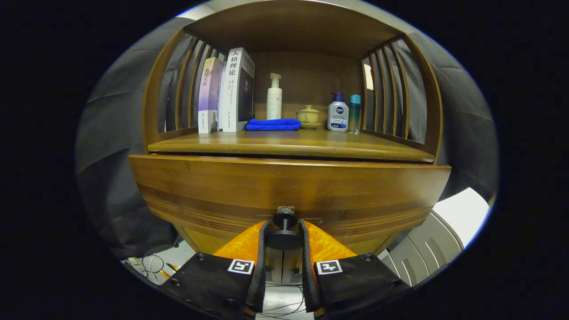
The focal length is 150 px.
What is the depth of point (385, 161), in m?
0.165
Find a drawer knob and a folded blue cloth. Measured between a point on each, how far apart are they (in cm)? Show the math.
Drawer knob: pixel (283, 238), depth ≈ 11.4 cm
Folded blue cloth: pixel (273, 125), depth ≈ 34.5 cm
Offset in the image plane ≈ 19.2 cm
Depth offset = 34.5 − 11.4 = 23.1 cm
Distance = √(offset in the image plane² + depth offset²) = √(19.2² + 23.1²) = 30.0 cm
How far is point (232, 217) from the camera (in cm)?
17.0
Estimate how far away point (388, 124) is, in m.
0.312
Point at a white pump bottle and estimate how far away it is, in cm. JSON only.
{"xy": [274, 98], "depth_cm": 36.7}
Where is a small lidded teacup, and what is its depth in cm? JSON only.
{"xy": [308, 114], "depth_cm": 39.0}
